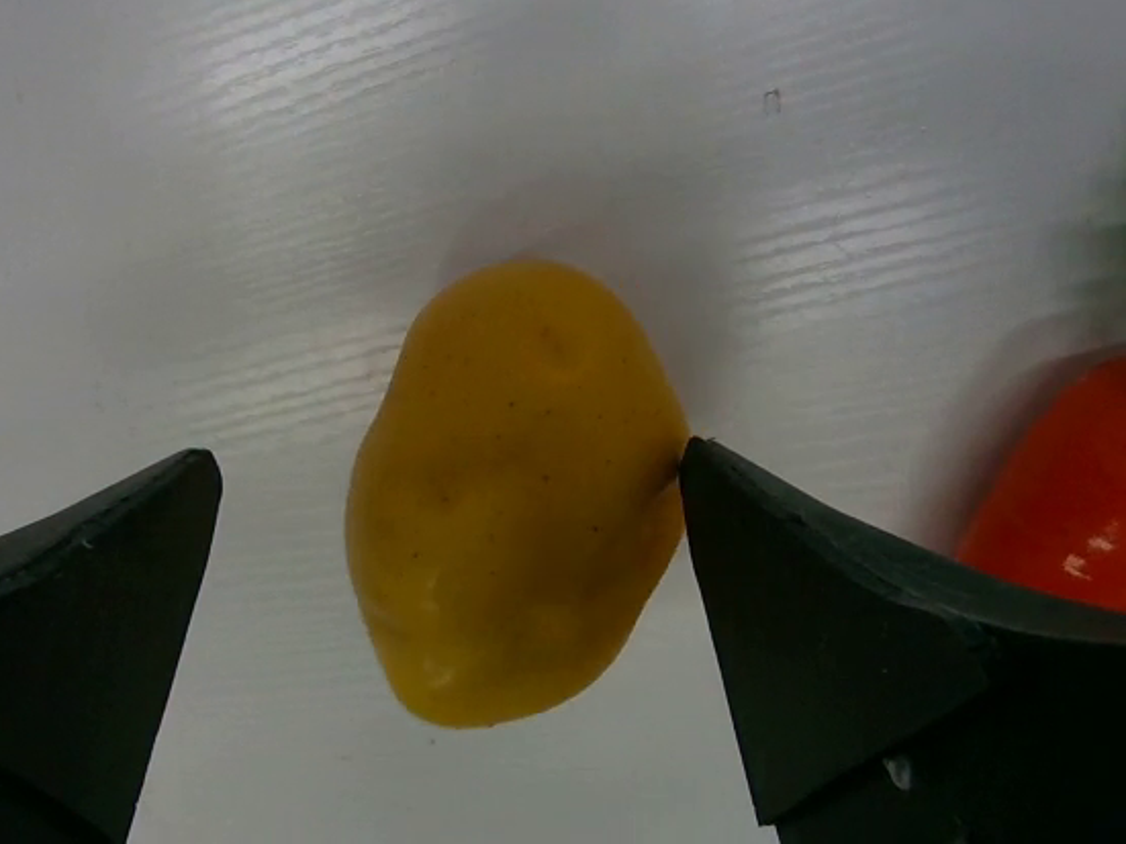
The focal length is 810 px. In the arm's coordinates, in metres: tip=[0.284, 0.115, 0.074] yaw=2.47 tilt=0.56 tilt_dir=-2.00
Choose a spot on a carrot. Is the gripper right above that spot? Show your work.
Carrot: at (1057, 497)
Spot straight below the gripper: (447, 463)
Offset right in the picture ≈ 0.119 m
Offset up in the picture ≈ -0.014 m
Picture right, in the arm's axes = (cos(yaw), sin(yaw)) = (cos(2.47), sin(2.47)) = (-0.783, 0.622)
Picture up, in the arm's axes = (-sin(yaw), cos(yaw)) = (-0.622, -0.783)
Move = offset right * picture right + offset up * picture up = 0.119 * (-0.783, 0.622) + (-0.014) * (-0.622, -0.783) = (-0.084, 0.085) m
Target = tip + move = (0.284, 0.115) + (-0.084, 0.085) = (0.200, 0.200) m
Length of the move = sqrt((-0.084)^2 + 0.085^2) = 0.120 m
Lined up (within 0.02 m)? 0.120 >= 0.02, so no
